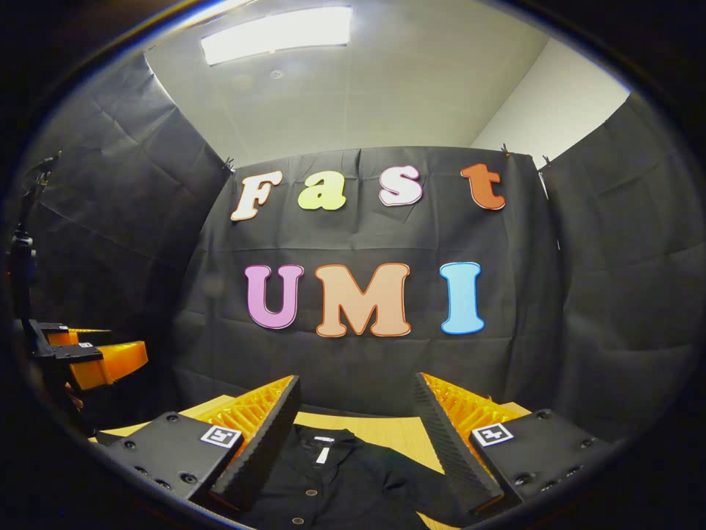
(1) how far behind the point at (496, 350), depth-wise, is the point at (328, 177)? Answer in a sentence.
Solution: In this image, the point at (328, 177) is behind the point at (496, 350) by roughly 43.4 cm.
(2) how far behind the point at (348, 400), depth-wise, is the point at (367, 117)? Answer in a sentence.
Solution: In this image, the point at (367, 117) is behind the point at (348, 400) by roughly 118.0 cm.
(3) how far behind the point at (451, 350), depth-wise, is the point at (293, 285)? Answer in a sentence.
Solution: In this image, the point at (293, 285) is behind the point at (451, 350) by roughly 19.9 cm.
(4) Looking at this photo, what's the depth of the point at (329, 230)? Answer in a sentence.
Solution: From the viewpoint of this photo, the point at (329, 230) is 103.3 cm away.
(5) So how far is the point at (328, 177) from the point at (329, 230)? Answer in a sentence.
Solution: The direct distance between the point at (328, 177) and the point at (329, 230) works out to 35.5 cm.
